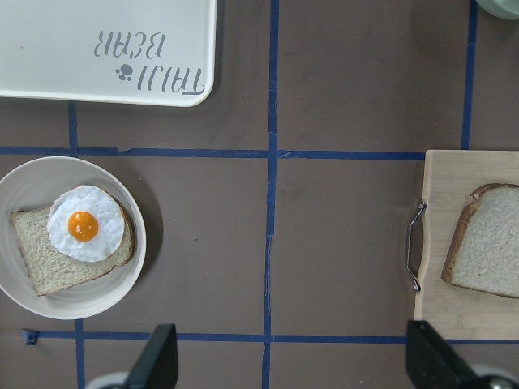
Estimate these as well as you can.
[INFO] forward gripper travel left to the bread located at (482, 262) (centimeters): 29.4
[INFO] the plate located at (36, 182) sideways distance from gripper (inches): left by 11.1
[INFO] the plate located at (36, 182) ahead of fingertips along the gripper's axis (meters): 0.299
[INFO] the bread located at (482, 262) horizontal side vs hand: right
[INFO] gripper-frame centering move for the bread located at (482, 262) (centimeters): right by 25.6; down by 5.8
